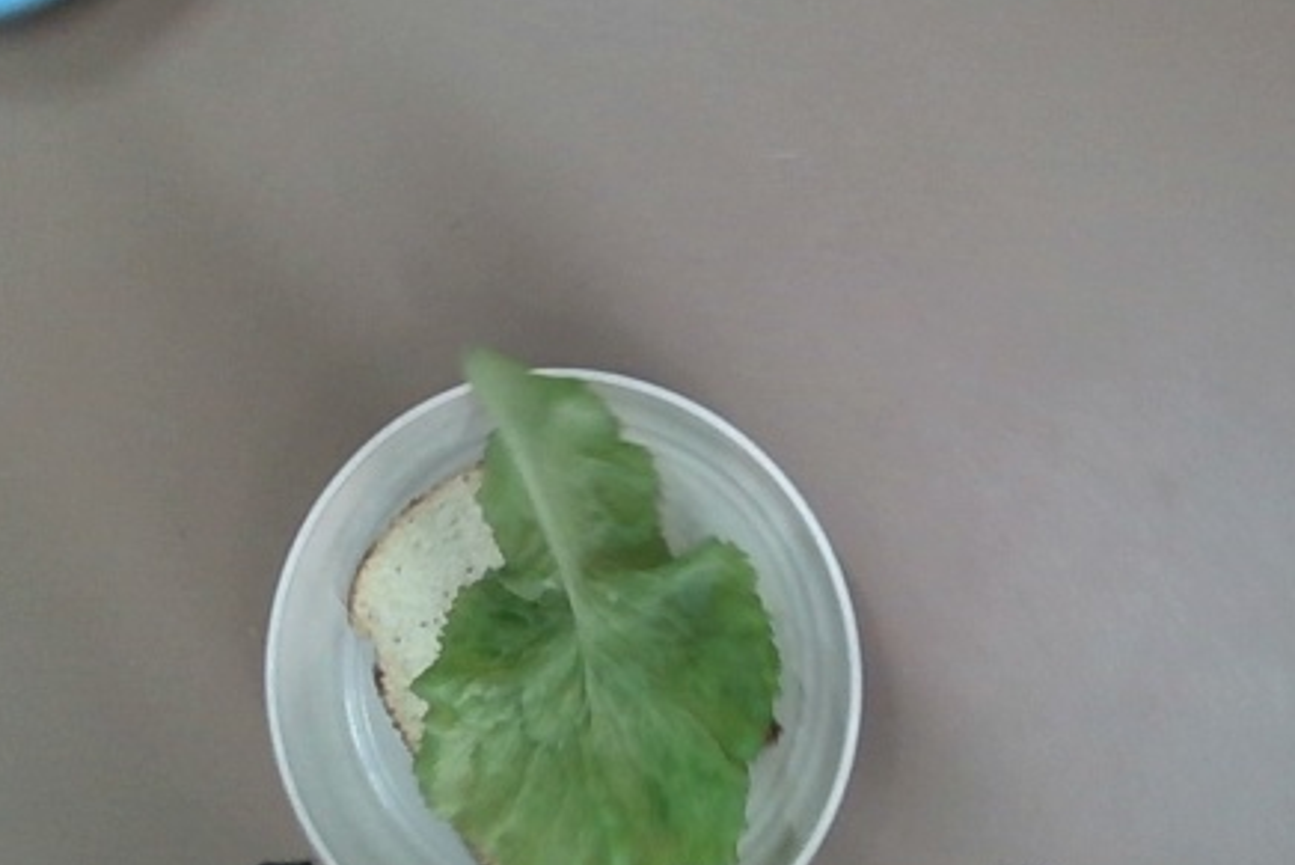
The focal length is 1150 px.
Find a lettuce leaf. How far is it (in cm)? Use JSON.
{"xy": [592, 688], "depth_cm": 32.9}
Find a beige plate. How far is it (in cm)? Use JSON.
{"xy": [337, 789], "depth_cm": 38.5}
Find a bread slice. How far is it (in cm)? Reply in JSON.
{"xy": [423, 595], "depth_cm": 38.4}
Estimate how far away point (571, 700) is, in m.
0.331
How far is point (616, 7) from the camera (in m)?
0.401
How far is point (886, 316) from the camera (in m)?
0.382
